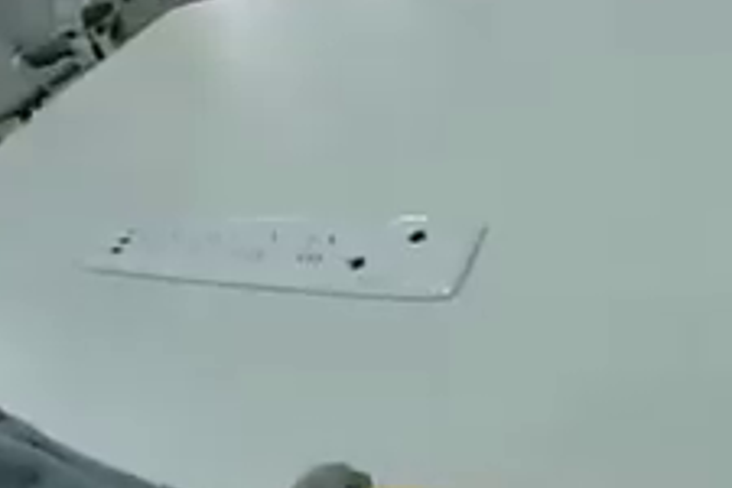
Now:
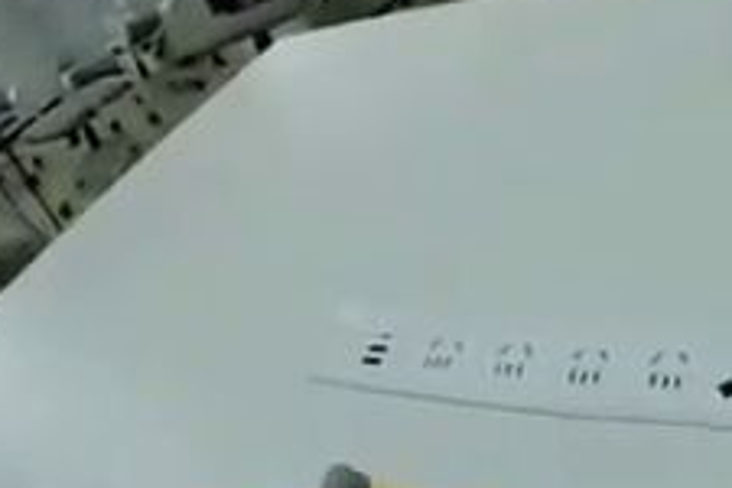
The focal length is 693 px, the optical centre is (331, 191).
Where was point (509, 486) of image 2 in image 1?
[169, 339]
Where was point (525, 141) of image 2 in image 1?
[304, 80]
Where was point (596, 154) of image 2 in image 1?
[353, 86]
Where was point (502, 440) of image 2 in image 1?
[179, 305]
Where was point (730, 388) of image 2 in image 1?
[366, 266]
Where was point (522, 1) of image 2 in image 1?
out of view
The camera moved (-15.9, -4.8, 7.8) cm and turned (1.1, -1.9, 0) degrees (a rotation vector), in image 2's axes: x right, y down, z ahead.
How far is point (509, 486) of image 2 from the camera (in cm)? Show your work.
In image 1: (169, 339)
Lens distortion: too large to triangulate
Depth by eye ≈ 29.1 cm
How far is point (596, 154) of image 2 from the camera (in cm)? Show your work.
In image 1: (353, 86)
Lens distortion: too large to triangulate
Depth by eye ≈ 48.4 cm
